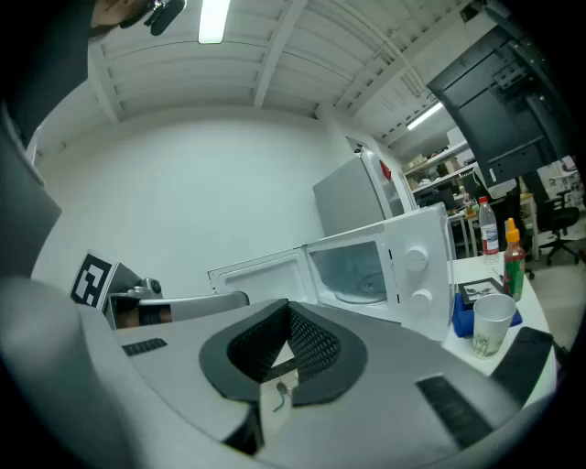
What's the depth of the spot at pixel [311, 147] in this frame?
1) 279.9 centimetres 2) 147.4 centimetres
2) 147.4 centimetres
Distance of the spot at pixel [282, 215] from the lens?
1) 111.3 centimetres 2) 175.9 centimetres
1) 111.3 centimetres
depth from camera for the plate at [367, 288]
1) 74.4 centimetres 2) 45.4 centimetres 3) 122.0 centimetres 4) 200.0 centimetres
2) 45.4 centimetres
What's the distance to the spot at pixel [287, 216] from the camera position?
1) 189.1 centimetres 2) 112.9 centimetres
2) 112.9 centimetres
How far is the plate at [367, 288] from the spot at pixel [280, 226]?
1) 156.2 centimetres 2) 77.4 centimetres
2) 77.4 centimetres
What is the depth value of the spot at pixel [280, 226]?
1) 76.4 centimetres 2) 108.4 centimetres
2) 108.4 centimetres
